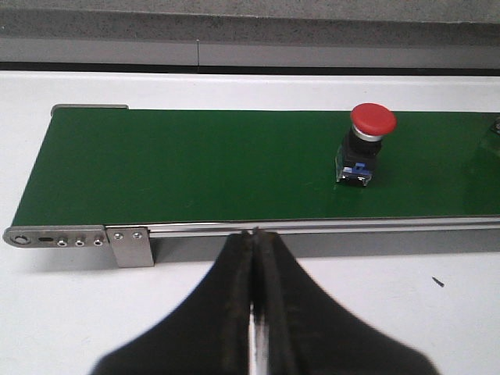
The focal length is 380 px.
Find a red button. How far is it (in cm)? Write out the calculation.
Pixel: (372, 119)
Opposite edges: (351, 119), (395, 119)
Size in the image = 395 - 351 = 44 px
Physical size ~ 3.7 cm
Distance from the camera = focal length * physical size / size in the image = 380 * 3.7 / 44 = 32.0 cm
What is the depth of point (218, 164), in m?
0.375
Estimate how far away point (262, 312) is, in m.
0.094
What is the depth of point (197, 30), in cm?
52.8
